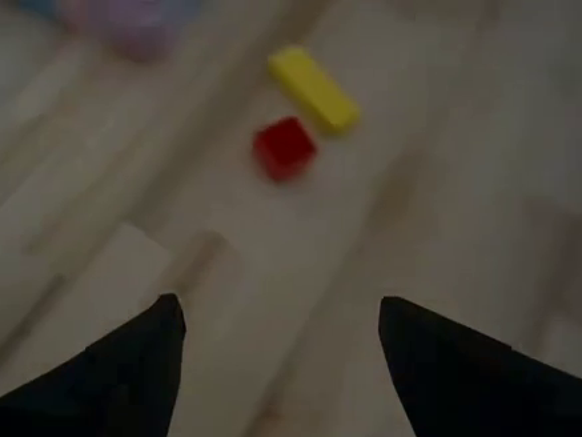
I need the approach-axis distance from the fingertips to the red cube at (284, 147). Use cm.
Around 18.9 centimeters forward.
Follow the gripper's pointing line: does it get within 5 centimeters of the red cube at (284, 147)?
yes
